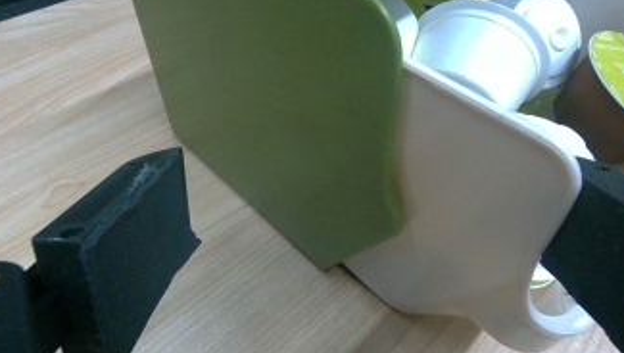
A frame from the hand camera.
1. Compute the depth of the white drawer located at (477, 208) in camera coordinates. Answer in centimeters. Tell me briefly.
About 8.9 cm from the camera.
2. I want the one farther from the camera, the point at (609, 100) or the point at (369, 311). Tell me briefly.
That's the point at (369, 311).
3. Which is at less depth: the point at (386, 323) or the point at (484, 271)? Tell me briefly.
The point at (484, 271) is closest.
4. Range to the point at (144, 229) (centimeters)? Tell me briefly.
Depth: 8.0 cm.
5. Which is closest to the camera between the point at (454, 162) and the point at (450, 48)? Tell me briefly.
It's the point at (454, 162).
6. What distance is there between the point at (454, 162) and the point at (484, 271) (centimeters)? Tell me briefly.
Estimated: 3.1 cm.
